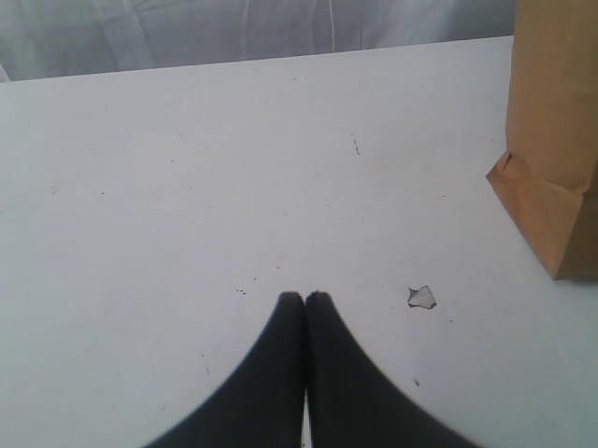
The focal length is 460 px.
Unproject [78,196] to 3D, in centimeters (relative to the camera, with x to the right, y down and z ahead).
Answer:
(-22.1, -0.7, 46.9)

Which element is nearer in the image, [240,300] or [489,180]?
[240,300]

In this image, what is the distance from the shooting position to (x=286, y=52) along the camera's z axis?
0.759 meters

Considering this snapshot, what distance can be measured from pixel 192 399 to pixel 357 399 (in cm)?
26.0

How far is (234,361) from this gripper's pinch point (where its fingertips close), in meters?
0.219

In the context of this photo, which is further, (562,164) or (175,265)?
(175,265)

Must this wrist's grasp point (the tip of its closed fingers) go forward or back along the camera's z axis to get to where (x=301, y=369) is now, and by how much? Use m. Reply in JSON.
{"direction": "back", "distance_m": 0.032}

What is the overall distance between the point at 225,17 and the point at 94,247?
0.448 meters

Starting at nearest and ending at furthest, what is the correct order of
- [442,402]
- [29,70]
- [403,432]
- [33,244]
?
[403,432] → [442,402] → [33,244] → [29,70]

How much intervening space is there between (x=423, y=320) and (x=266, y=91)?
1.283ft

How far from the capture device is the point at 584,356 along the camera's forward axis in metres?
0.309

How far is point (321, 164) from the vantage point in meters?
0.489

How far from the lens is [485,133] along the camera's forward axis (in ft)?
1.706

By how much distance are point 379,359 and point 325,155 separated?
24.7 cm

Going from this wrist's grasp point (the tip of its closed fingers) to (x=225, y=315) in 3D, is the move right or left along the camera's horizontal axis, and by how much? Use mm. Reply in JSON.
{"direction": "left", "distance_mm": 56}

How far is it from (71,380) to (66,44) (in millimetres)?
571

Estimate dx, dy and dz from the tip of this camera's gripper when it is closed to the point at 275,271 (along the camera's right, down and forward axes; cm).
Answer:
(-2.0, 2.4, 25.9)

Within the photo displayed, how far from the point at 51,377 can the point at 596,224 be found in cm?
38.2

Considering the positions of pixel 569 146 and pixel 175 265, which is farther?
pixel 175 265

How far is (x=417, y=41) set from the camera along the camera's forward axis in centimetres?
76.2

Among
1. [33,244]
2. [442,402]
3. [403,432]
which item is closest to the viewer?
[403,432]

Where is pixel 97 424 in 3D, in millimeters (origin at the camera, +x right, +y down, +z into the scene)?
(-125, 139, 291)

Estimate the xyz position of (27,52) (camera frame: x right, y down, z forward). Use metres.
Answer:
(-0.412, -0.230, 0.709)

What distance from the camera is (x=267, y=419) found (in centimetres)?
6.5

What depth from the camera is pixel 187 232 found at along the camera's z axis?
419 millimetres

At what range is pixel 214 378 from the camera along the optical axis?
1.018ft

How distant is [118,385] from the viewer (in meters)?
0.311
